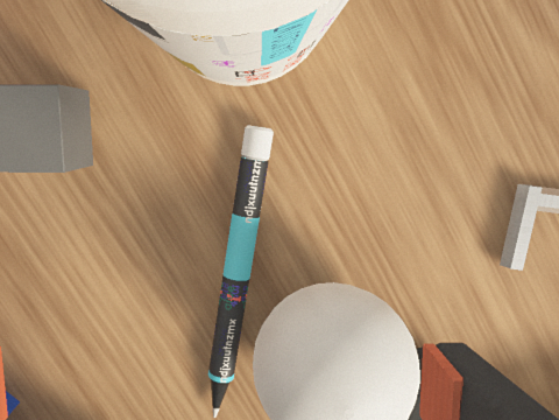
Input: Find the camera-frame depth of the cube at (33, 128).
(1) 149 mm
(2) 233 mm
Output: (1) 149 mm
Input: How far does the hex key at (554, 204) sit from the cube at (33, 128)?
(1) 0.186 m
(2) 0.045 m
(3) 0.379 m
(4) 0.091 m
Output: (1) 0.186 m
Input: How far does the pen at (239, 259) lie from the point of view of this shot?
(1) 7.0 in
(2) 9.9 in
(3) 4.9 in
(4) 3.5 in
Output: (1) 7.0 in
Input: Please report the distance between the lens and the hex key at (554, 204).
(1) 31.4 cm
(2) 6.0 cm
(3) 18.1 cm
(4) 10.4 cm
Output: (3) 18.1 cm
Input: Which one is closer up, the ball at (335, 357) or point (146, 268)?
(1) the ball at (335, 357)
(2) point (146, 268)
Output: (1) the ball at (335, 357)
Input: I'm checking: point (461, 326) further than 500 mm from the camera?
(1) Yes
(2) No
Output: (2) No
